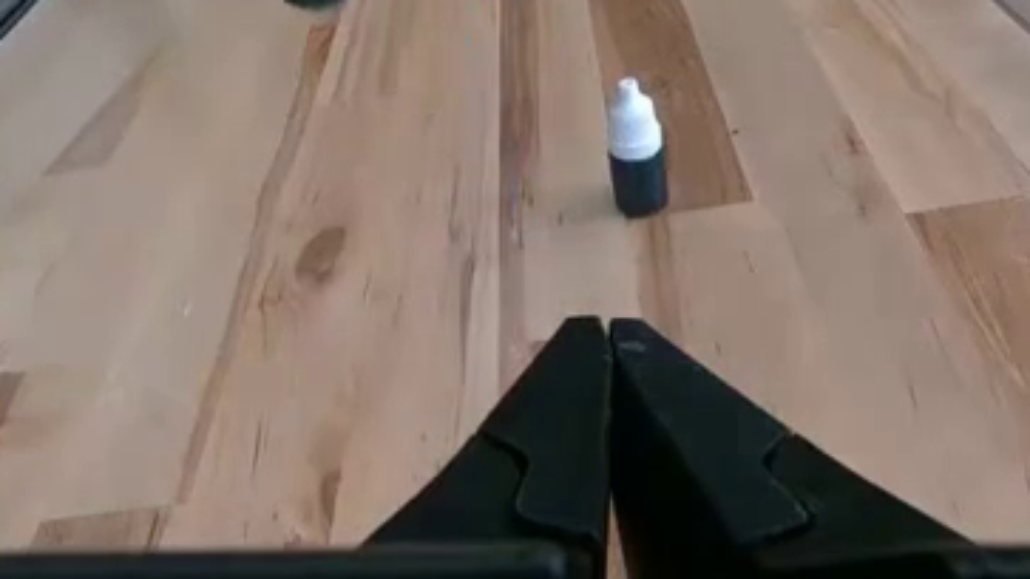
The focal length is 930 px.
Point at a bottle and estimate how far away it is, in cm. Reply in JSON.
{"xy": [639, 168], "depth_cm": 30.9}
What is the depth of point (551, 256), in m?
0.312
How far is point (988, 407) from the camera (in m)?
0.233
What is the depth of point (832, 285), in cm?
27.8
